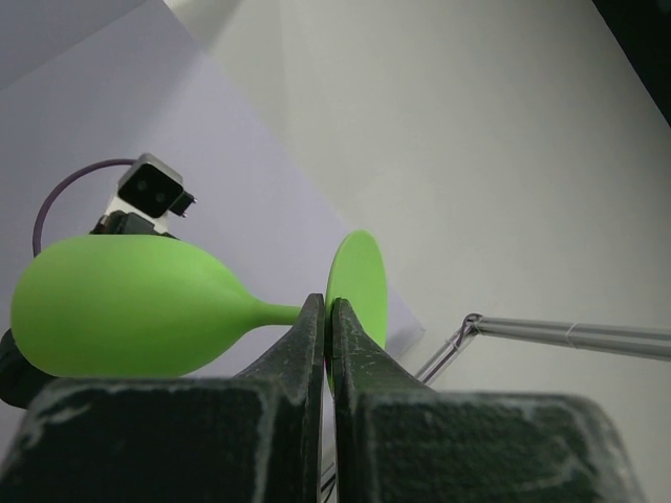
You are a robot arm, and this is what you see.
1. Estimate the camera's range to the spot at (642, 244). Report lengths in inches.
Roughly 53.0 inches.
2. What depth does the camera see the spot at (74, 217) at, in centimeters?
Its depth is about 80.9 centimeters.
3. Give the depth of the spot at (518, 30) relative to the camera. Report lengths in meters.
Somewhere near 1.277 meters.
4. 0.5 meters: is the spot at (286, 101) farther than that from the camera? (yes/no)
Yes.
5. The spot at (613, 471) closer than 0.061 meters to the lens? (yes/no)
Yes.
